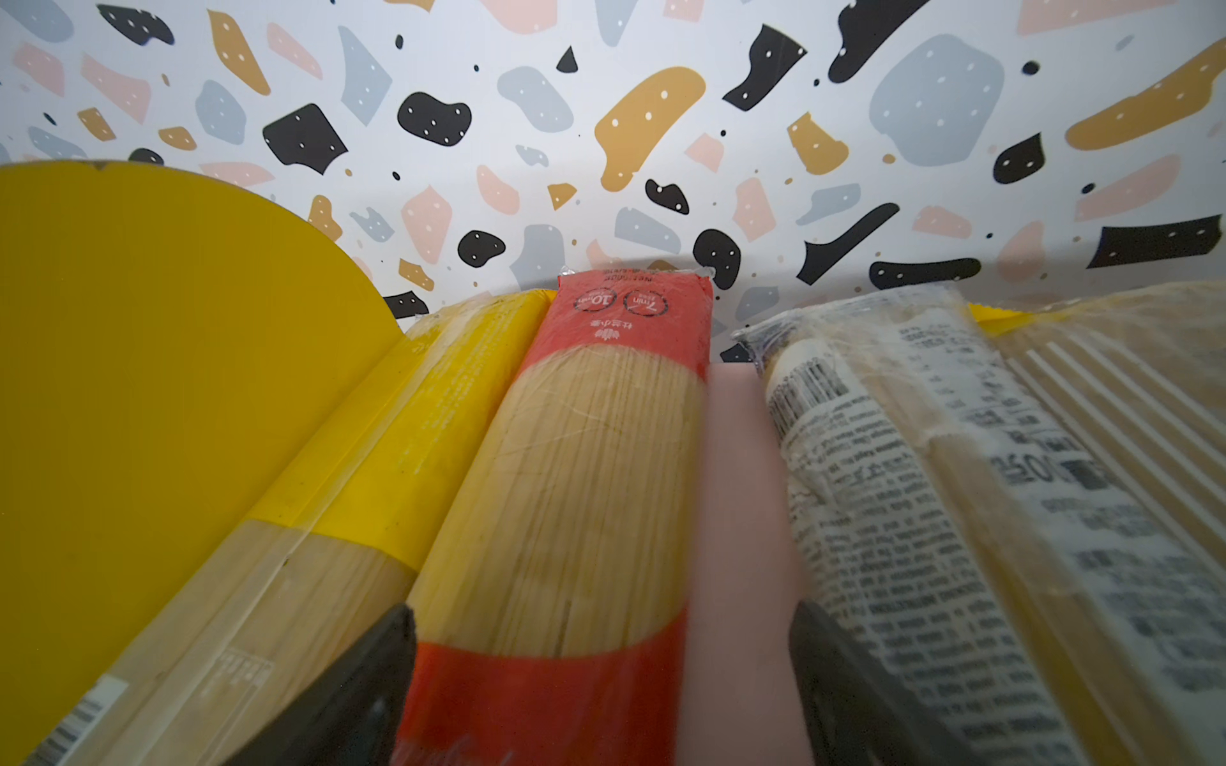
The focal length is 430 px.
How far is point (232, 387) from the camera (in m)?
0.160
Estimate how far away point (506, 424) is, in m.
0.161
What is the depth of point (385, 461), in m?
0.160
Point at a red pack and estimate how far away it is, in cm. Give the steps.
Pixel: (584, 478)
Edges: (450, 512), (692, 532)
Apparent span = √((692 - 450)² + (532 - 512)²) = 243 px
Physical span ≈ 7.7 cm
Depth = focal length × physical span / apparent span = 430 × 7.7 / 243 = 13.6 cm
